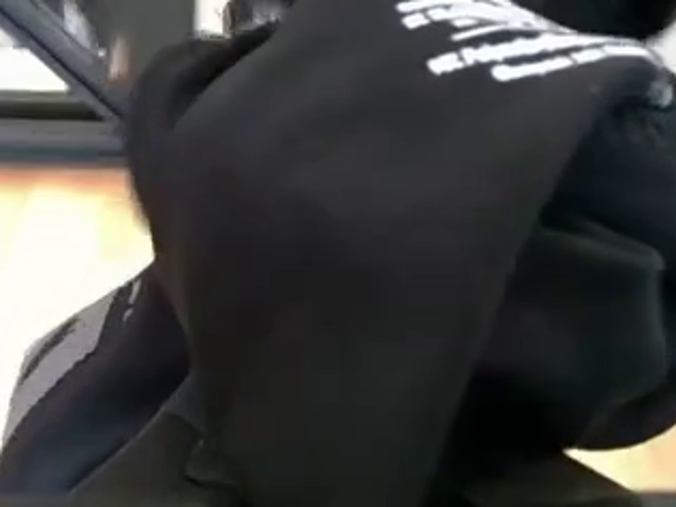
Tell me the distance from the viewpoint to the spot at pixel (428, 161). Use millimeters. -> 68 millimeters
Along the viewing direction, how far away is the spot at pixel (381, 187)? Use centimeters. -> 6.7 centimeters
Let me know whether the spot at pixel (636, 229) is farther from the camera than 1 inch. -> Yes
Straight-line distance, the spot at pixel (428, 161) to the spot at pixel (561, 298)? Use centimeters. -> 2.1 centimeters
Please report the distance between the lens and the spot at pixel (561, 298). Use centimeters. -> 7.6 centimeters
